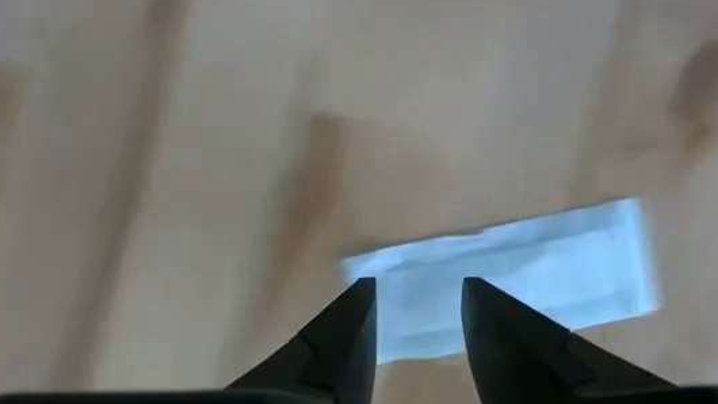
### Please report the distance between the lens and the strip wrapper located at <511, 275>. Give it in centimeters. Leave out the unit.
13.3

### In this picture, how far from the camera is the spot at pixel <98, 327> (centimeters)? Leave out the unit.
14.7

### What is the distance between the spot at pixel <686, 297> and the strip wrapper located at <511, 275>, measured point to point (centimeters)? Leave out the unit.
5.5

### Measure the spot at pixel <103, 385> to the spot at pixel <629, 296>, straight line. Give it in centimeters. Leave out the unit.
17.2

